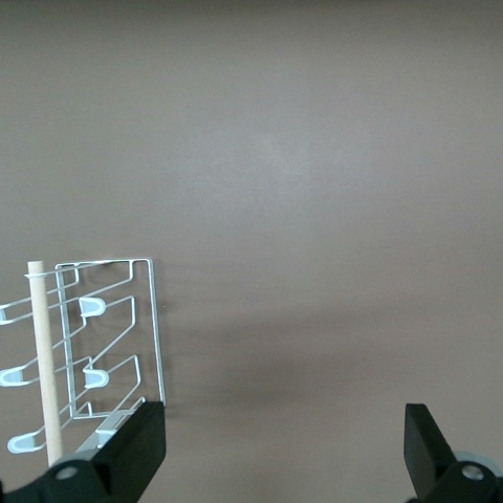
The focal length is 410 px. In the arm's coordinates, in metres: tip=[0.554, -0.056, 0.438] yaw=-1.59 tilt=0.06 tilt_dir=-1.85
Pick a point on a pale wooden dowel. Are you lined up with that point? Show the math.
Pale wooden dowel: at (45, 357)
Where the gripper would land: (287, 268)
Error right in the image ≈ -0.254 m
Error up in the image ≈ -0.065 m
Image right, in the arm's axes = (cos(yaw), sin(yaw)) = (cos(-1.59), sin(-1.59)) = (-0.019, -1.000)
Image up, in the arm's axes = (-sin(yaw), cos(yaw)) = (1.000, -0.019)
Move = error right × image right + error up × image up = -0.254 × (-0.019, -1.000) + (-0.065) × (1.000, -0.019) = (-0.060, 0.255) m
Target = tip + move = (0.554, -0.056) + (-0.060, 0.255) = (0.494, 0.199) m
Distance to move = √((-0.060)² + 0.255²) = 0.262 m
Lined up (within 0.02 m)? 0.262 ≥ 0.02, so no
